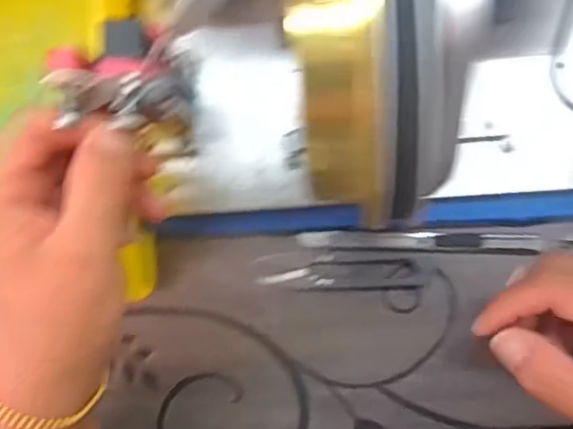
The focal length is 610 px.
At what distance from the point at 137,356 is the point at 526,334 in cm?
22.7

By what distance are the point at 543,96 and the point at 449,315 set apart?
5.45 inches

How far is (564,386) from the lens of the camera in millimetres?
271

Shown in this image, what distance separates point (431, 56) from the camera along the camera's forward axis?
171 millimetres

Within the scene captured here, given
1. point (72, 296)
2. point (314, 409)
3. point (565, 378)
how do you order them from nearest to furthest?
point (72, 296) < point (565, 378) < point (314, 409)

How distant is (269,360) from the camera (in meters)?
0.37

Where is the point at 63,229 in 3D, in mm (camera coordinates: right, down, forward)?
(-87, 6, 237)

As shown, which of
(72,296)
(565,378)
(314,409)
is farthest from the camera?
(314,409)

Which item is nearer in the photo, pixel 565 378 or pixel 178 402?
pixel 565 378

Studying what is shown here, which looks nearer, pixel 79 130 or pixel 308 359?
pixel 79 130

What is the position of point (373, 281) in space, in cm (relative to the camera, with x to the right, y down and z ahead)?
(5.2, 4.0, 36.5)

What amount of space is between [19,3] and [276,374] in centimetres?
32.1

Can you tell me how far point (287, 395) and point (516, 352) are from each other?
5.66 inches

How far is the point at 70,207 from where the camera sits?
0.781 ft

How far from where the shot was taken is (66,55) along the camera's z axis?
9.63 inches

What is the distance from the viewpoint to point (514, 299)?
0.29 metres

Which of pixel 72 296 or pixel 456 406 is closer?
pixel 72 296

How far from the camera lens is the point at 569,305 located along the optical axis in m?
0.28

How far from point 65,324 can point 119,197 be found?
0.05 metres

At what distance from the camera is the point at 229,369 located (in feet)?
1.21

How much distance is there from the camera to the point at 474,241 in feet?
1.20

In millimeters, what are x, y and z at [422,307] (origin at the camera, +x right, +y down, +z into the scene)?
(81, 56, 365)

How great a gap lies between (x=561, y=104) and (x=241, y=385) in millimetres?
248
